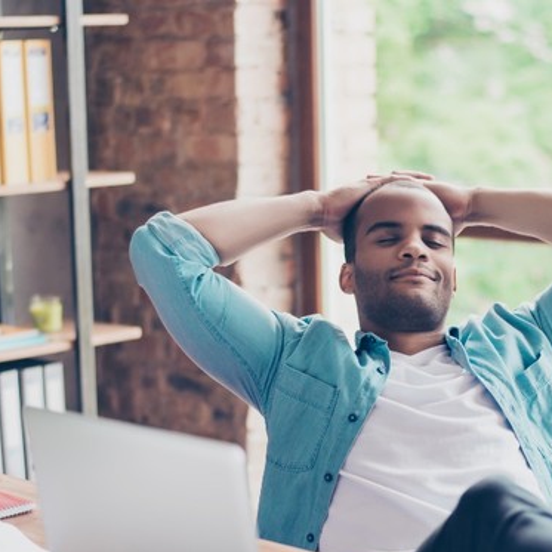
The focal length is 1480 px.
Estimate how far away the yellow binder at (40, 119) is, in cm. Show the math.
Edge pixels: (36, 39), (44, 181)
True span ~ 31.9 cm
Apparent span = sqrt((44 - 36)**2 + (181 - 39)**2) = 142 px
Distance = focal length * true span / apparent span = 1480 * 31.9 / 142 = 332.5 cm
